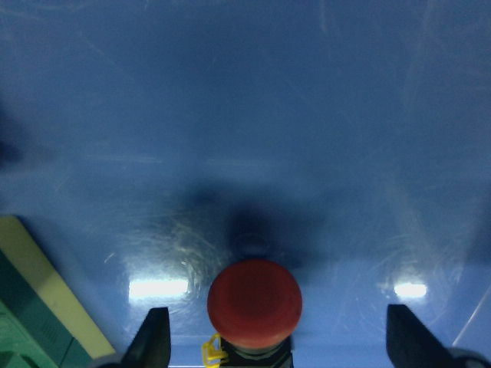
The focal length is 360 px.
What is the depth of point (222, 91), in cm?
11.4
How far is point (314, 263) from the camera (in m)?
0.162
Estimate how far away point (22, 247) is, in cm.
14.8
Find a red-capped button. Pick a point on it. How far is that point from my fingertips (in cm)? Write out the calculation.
Where the fingertips would meet: pixel (275, 312), depth ~ 16.0 cm
Red-capped button: pixel (255, 297), depth ~ 14.0 cm
Ahead = object depth - fingertip depth = 14.0 - 16.0 = -2.0 cm
Right of the fingertips ~ -1.0 cm
Down from the fingertips ~ -1.3 cm
Distance = sqrt(ahead**2 + right**2 + down**2) = sqrt((-2.0)**2 + (-1.0)**2 + (-1.3)**2) = 2.6 cm
